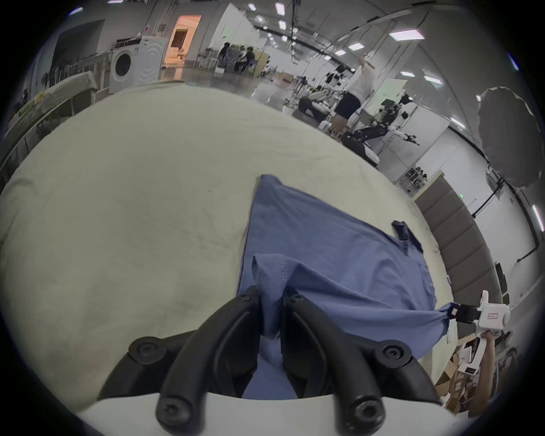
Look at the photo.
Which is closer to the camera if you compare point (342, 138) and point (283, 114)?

Point (283, 114)

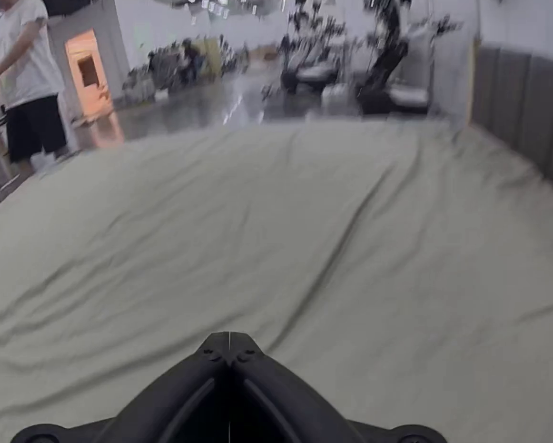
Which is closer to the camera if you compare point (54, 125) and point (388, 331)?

Point (388, 331)

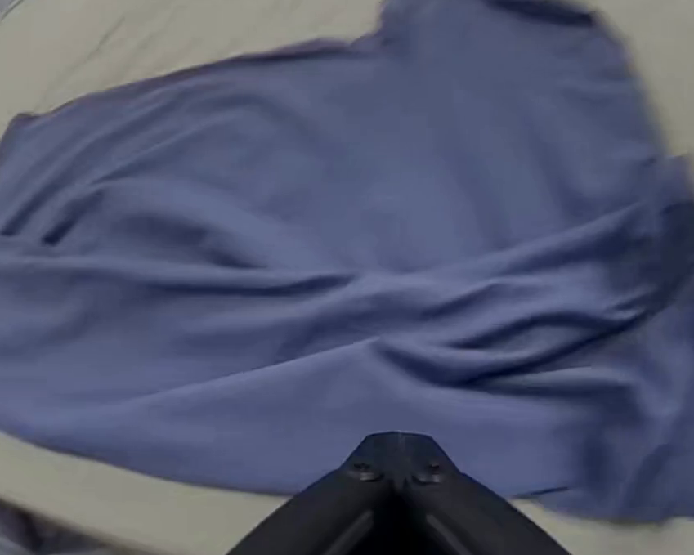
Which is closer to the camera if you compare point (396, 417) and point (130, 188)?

Point (396, 417)

